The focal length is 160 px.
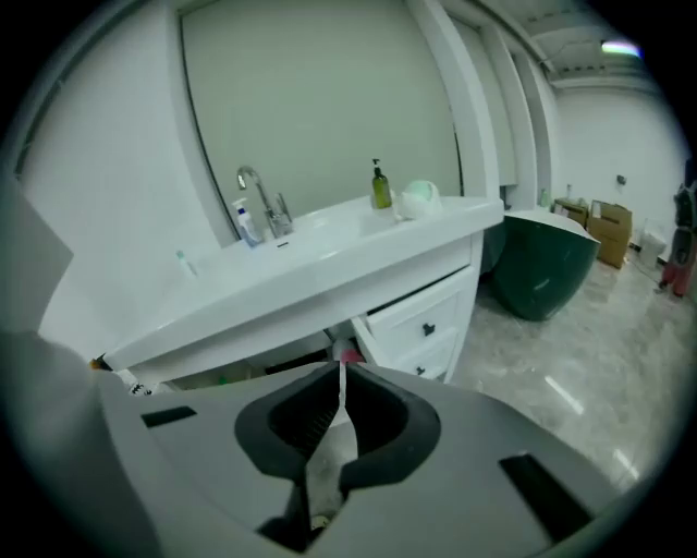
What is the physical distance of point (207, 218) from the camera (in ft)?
1.702

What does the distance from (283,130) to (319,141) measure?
0.182 meters

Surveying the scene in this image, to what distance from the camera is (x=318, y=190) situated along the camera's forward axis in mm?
766

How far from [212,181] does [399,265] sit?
2.969ft

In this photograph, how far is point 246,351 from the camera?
0.264 m

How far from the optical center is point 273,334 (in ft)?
0.872

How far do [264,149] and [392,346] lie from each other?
938 millimetres

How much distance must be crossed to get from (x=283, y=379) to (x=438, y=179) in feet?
4.319

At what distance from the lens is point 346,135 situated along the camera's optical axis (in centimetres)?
68.4

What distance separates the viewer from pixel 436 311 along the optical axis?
0.345m

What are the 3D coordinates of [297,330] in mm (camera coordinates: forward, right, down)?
(277, -84, 92)

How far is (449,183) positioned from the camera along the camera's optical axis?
3.205 ft

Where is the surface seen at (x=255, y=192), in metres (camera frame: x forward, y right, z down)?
(0.679, -0.432, -0.416)

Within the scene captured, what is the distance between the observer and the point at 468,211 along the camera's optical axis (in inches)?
9.47

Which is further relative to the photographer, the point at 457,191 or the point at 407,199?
the point at 457,191

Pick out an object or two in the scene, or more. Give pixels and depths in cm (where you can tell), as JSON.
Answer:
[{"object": "sink", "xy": [328, 263], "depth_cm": 20.9}, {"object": "dark green tub", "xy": [539, 263]}]

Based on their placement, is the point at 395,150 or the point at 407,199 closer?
the point at 407,199

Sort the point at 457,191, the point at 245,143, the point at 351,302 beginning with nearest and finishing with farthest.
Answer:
1. the point at 351,302
2. the point at 245,143
3. the point at 457,191
